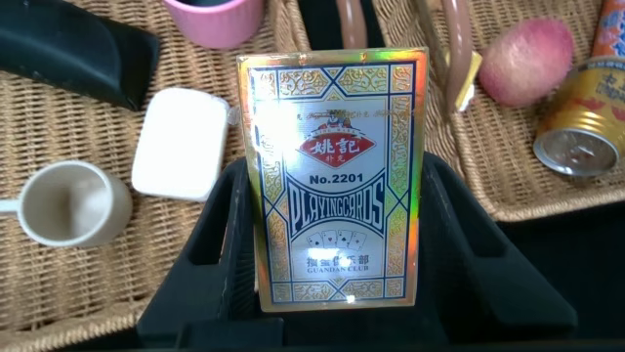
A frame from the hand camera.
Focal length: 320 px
Identify the direction, left or right, in which the white soap-like block near (180, 144) must move to be horizontally centred in the picture.

Right

Moving the pink cup near (215, 18) toward the white cup near (64, 203): is that a move to the left or to the right in this view?

Left

Is the white soap-like block near (180, 144) less wide than 3.5 inches?

Yes

As seen in the frame, should the white soap-like block near (180, 144) be carried up or down to reach the white cup near (64, 203)?

Down

